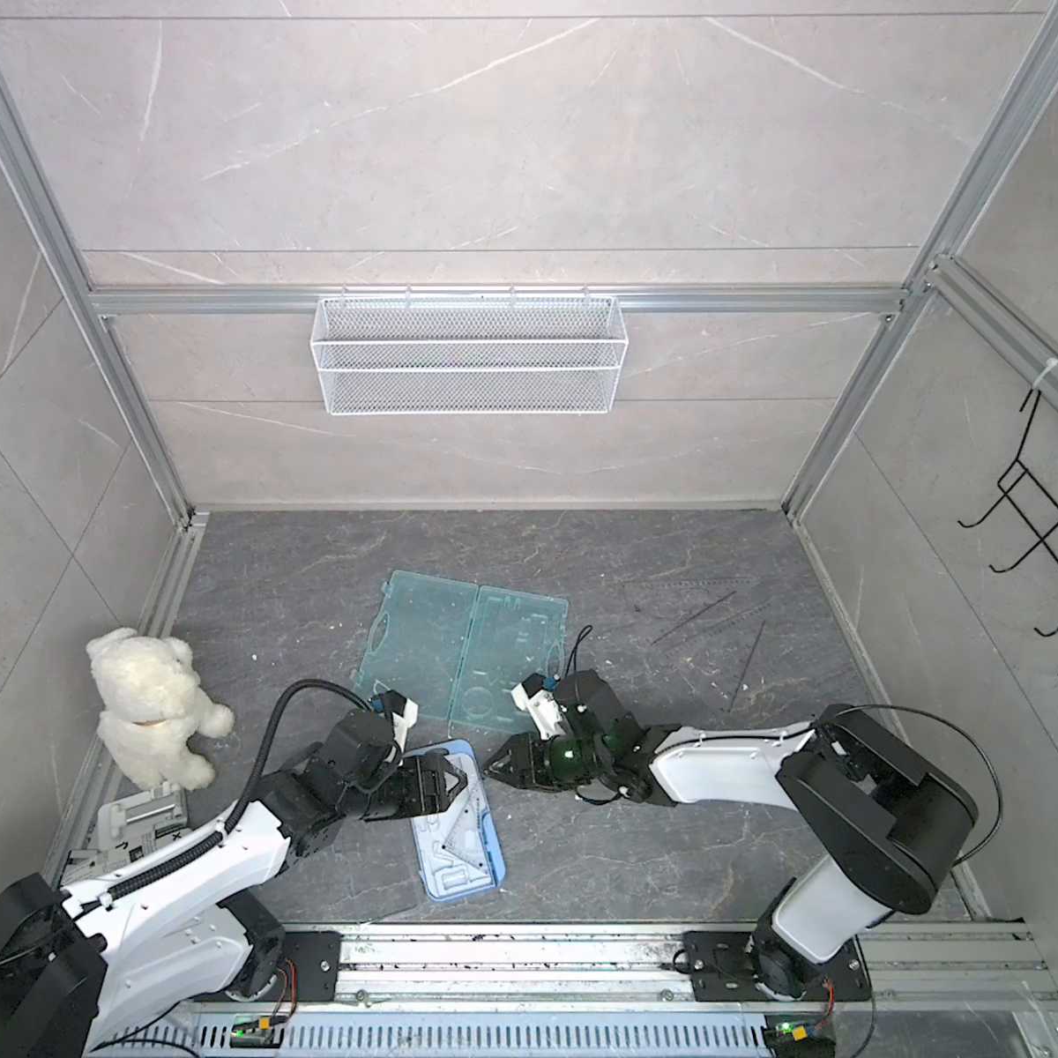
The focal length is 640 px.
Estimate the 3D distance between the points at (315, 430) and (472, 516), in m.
0.33
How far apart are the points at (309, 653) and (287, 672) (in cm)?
4.5
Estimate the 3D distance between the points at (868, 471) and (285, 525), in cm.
102.0
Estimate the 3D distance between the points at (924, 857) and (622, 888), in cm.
43.2
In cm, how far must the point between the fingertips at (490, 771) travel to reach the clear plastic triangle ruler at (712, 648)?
43.1
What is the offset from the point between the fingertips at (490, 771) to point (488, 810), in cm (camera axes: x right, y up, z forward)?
-0.4, -4.8, -1.7
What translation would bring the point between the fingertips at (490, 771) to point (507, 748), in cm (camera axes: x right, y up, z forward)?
1.9, 4.3, -4.4
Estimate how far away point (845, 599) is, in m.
1.15
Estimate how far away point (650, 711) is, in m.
0.98
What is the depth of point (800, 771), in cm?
48.3
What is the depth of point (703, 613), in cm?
108.2
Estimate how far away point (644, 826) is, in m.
0.86
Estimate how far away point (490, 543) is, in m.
1.18
